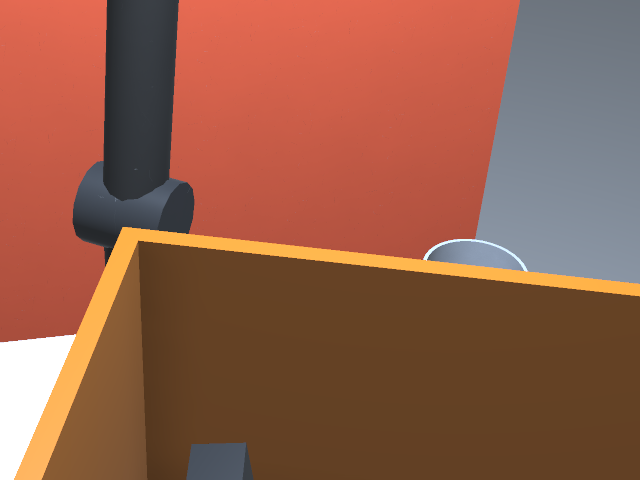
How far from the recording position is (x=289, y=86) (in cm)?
109.0

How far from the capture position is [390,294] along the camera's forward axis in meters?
0.643

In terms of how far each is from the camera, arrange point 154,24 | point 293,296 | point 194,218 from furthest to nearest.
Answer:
1. point 194,218
2. point 154,24
3. point 293,296

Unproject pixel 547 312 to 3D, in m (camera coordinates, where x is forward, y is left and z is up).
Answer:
(0.640, -0.137, -0.044)

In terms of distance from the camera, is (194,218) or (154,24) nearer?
(154,24)

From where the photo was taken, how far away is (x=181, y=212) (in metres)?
0.778

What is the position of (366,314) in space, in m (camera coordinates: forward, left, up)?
(0.654, -0.029, -0.046)

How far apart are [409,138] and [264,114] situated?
0.168m

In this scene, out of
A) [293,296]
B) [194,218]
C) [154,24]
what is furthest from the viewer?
[194,218]

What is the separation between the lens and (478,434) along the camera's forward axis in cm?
70.4

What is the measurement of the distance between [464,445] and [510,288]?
135 mm

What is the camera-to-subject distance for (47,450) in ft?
1.636

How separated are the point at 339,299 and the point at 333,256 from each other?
29 mm

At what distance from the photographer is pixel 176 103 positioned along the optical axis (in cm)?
106.9

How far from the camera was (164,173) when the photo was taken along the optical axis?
755 mm

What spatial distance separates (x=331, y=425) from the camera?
0.712m

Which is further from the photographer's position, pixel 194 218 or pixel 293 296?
pixel 194 218

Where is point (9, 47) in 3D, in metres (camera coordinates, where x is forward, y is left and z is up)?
(0.992, 0.289, 0.179)

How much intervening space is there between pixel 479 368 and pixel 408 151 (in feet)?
1.752

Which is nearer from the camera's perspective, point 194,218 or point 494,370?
point 494,370

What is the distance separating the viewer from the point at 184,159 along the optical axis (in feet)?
3.640

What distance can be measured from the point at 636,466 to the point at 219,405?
11.02 inches

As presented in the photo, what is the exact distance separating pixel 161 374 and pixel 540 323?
246mm
